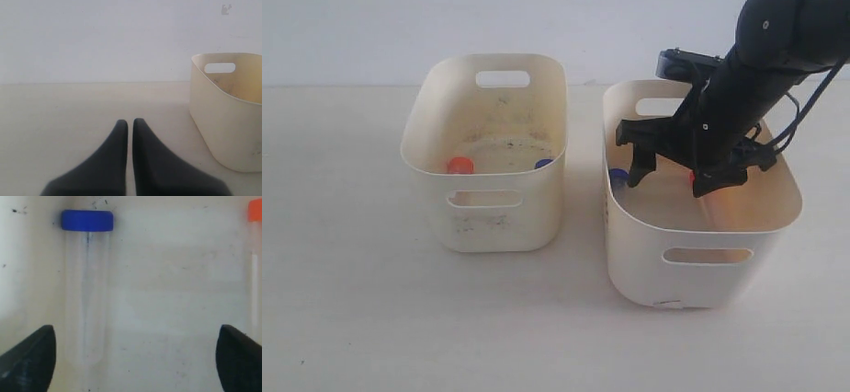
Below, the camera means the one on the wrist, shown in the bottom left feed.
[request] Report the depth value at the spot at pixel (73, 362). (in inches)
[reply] 8.4 in or so.
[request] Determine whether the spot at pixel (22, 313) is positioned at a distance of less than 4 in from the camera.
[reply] no
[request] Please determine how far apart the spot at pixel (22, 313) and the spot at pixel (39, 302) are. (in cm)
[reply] Best guess: 1.6 cm.
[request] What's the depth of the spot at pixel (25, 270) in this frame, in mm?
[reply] Maybe 152 mm.
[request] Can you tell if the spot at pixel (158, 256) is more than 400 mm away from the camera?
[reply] no
